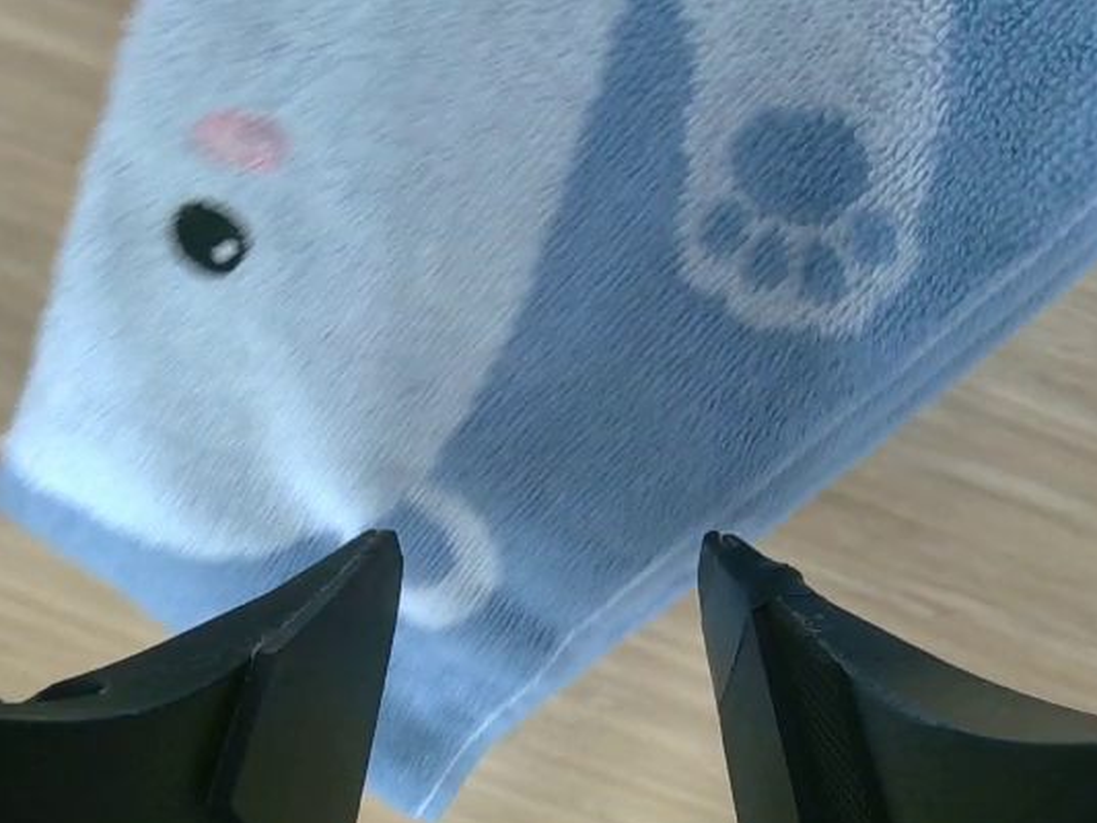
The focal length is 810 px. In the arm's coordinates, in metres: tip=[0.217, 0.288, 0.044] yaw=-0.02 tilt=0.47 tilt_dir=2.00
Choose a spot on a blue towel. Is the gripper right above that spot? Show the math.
Blue towel: pixel (532, 270)
Where the gripper would land: (565, 508)
Gap right in the image: about -0.007 m
Gap up in the image: about 0.048 m
Image right, in the arm's axes = (cos(yaw), sin(yaw)) = (cos(-0.02), sin(-0.02)) = (1.000, -0.020)
Image up, in the arm's axes = (-sin(yaw), cos(yaw)) = (0.020, 1.000)
Move = gap right * image right + gap up * image up = -0.007 * (1.000, -0.020) + 0.048 * (0.020, 1.000) = (-0.006, 0.048) m
Goal = tip + move = (0.217, 0.288) + (-0.006, 0.048) = (0.211, 0.336) m
Distance to move = sqrt((-0.006)^2 + 0.048^2) = 0.048 m
Lined up (within 0.02 m)? 0.048 >= 0.02, so no
